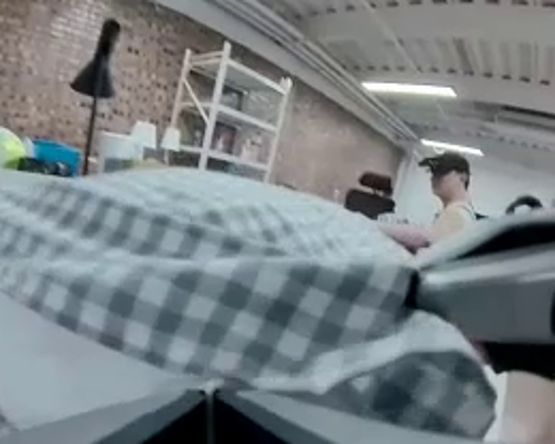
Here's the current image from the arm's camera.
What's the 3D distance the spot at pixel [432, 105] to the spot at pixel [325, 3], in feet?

10.0 ft

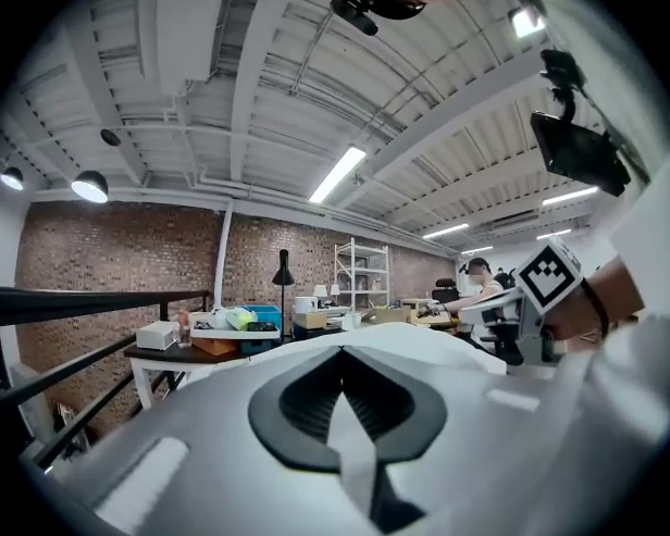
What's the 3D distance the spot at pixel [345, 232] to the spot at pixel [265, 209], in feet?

5.8 ft

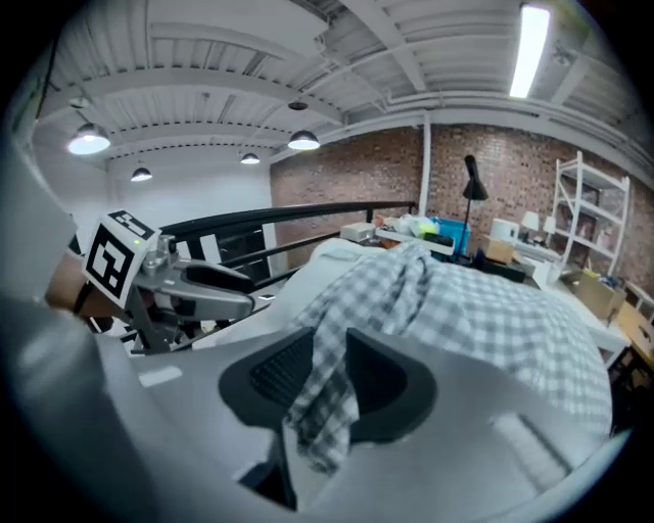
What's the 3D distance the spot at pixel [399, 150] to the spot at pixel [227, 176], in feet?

17.7 ft

